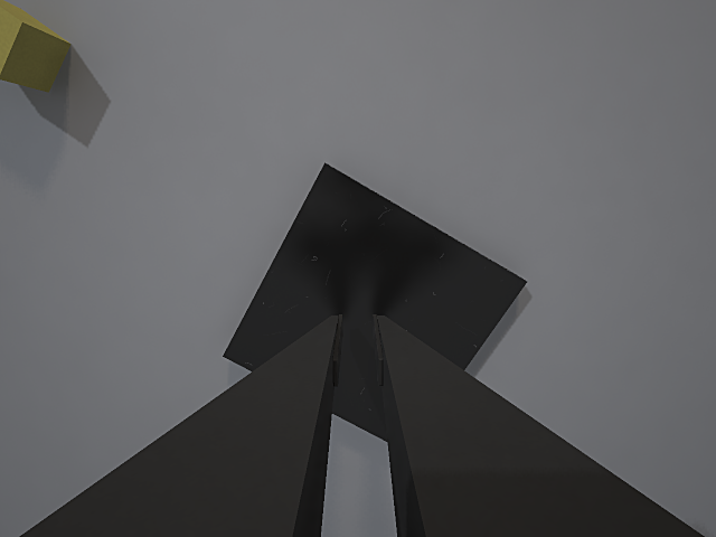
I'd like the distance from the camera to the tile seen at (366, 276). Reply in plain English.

Depth: 13.4 centimeters.

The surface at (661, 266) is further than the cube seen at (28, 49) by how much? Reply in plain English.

The surface at (661, 266) is farther by 2.2 centimeters.

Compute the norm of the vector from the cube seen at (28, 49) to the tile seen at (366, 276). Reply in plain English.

Looks like 12.5 centimeters.

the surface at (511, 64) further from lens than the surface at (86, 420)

no

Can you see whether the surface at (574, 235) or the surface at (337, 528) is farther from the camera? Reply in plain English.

Looks like the surface at (337, 528).

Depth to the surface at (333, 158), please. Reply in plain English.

The camera is 13.2 centimeters from the surface at (333, 158).

